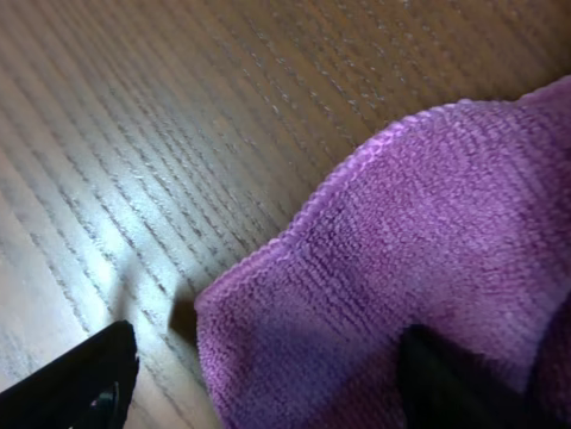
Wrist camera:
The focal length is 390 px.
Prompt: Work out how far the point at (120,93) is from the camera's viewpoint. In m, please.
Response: About 0.104 meters from the camera.

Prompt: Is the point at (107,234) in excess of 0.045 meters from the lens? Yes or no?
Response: Yes.

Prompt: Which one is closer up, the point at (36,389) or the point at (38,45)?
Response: The point at (36,389) sits closer.

